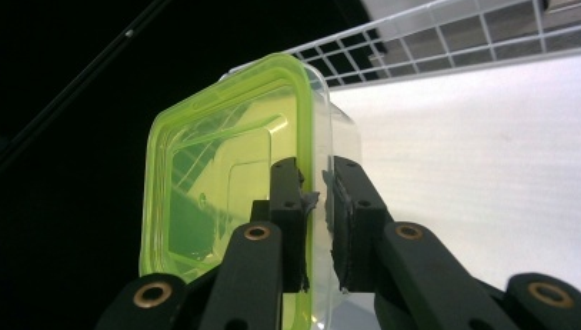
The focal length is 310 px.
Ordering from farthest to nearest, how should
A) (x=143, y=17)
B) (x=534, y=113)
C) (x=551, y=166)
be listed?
(x=143, y=17) > (x=534, y=113) > (x=551, y=166)

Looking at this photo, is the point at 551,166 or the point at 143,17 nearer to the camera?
the point at 551,166

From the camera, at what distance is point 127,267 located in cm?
113.8

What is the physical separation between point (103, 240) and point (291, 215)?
1.22 metres

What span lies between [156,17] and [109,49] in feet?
0.68

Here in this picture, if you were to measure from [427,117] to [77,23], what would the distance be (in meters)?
1.15

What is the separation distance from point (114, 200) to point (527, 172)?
1.20m

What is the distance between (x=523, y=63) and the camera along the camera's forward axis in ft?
0.61

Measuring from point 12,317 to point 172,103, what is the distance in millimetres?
845

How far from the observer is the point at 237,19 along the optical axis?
1.28 meters

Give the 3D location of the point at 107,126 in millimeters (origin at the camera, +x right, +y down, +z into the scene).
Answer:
(-623, -131, 1044)

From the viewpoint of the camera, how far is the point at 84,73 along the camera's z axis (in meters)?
0.98

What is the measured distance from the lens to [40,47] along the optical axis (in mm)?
915

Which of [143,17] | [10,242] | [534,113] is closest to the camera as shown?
[534,113]

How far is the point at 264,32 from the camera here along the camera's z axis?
4.449 feet

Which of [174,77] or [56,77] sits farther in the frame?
[174,77]

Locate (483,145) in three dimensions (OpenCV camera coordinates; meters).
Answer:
(0.104, -0.011, 0.169)

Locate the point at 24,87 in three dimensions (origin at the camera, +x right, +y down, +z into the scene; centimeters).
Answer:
(-78.4, -22.8, 89.9)

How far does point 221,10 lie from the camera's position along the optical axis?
124.4cm

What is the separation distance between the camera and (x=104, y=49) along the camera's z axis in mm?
1011

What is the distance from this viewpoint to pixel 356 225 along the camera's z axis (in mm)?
83

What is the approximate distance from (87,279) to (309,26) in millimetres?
1241

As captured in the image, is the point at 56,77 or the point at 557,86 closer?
the point at 557,86
